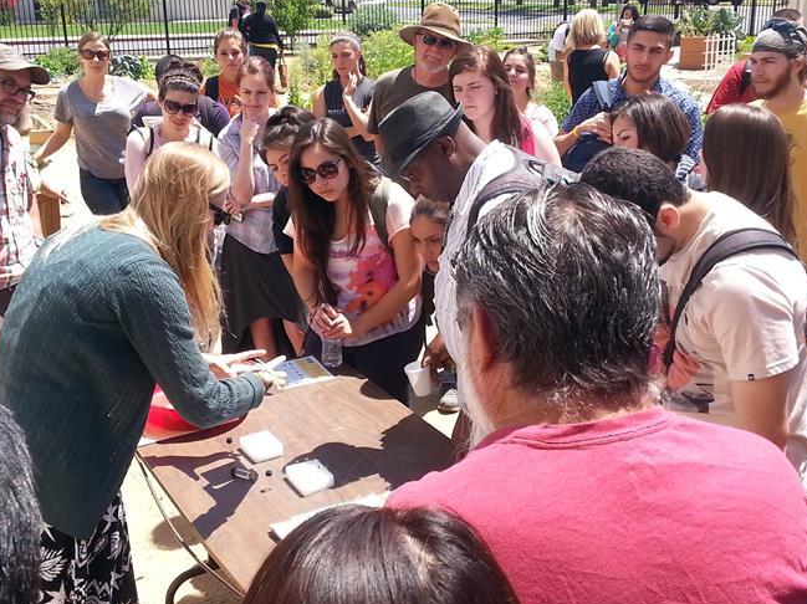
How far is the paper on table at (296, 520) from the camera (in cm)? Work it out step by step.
Edge pixels: (269, 533), (389, 493)
Physical span ≈ 32.3 cm
Span in the image = √((389 - 269)² + (533 - 493)²) = 126 px
Focal length ≈ 870 px
Distance = focal length × physical span / span in the image = 870 × 32.3 / 126 = 223.0 cm
